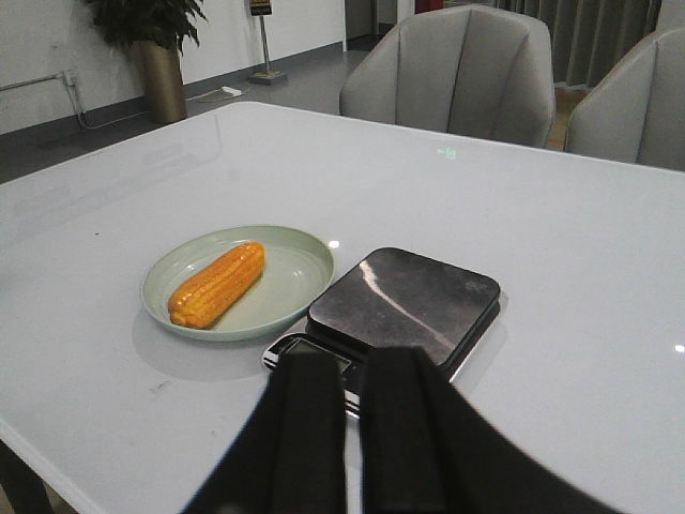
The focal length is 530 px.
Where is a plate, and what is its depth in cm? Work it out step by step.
Position in the image: (298, 268)
Opposite edges: (143, 301), (333, 265)
Apparent size = √((333 - 143)² + (301 - 265)²) = 193 px
Actual size ≈ 19.3 cm
Distance from the camera = focal length × actual size / apparent size = 530 × 19.3 / 193 = 53.0 cm
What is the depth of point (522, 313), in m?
0.510
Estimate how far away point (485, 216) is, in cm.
68.3
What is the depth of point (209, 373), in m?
0.463
